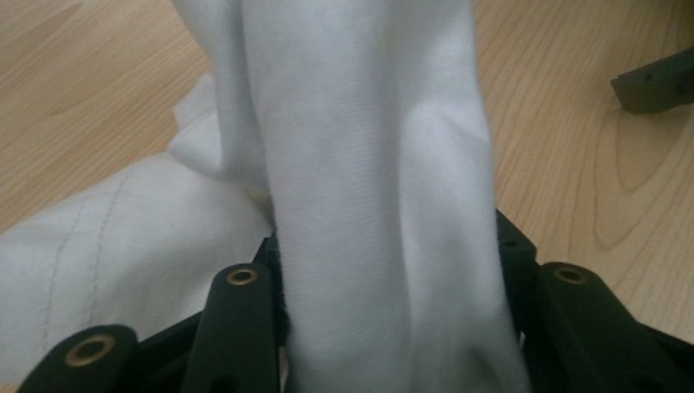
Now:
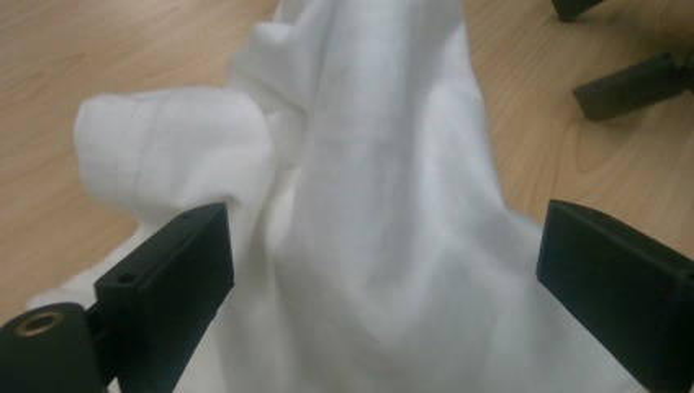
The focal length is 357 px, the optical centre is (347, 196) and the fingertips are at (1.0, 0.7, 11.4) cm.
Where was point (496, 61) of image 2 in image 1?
[503, 39]
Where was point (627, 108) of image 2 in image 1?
[683, 103]
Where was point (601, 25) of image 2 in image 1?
out of view
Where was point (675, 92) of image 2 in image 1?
out of view
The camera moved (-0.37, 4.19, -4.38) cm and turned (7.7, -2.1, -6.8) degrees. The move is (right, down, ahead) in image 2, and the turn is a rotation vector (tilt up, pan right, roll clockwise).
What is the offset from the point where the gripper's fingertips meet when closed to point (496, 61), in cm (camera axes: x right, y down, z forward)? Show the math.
In image 1: (503, 39)
Lens distortion: small
With the camera's turn undone = (503, 39) rotated by (-7.7, 2.1, 6.8) degrees = (526, 110)
Disparity in y = 110 - 61 = 49 px
Pixels from centre = 110 - 196 = -86 px
Depth = (focal length * move down - pixels from centre * move ahead) / disparity = (357 * 4.19 - (-86) * (-4.38)) / 49 = (1495.83 - 376.68) / 49 = 1119.15 / 49 = 22.8 cm
Right of the camera ~ 9.7 cm
Down from the camera ~ -8.8 cm
From the fingertips = (right, down, depth) - fingertips = (9.7, -8.8, 22.8) - (1.0, 0.7, 11.4) = (8.7, -9.5, 11.4) cm
Between the fingers? no
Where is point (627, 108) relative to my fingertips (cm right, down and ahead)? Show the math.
In image 1: (683, 103)
Lens distortion: small
With the camera's turn undone = (683, 103) rotated by (-7.7, 2.1, 6.8) degrees = (708, 192)
Disparity in y = 192 - 108 = 84 px
Pixels from centre = 192 - 196 = -4 px
Depth = (focal length * move down - pixels from centre * move ahead) / disparity = (357 * 4.19 - (-4) * (-4.38)) / 84 = (1495.83 - 17.52) / 84 = 1478.31 / 84 = 17.6 cm
Right of the camera ~ 14.0 cm
Down from the camera ~ -4.4 cm
From the fingertips = (right, down, depth) - fingertips = (14.0, -4.4, 17.6) - (1.0, 0.7, 11.4) = (13.0, -5.1, 6.2) cm
Between the fingers? no
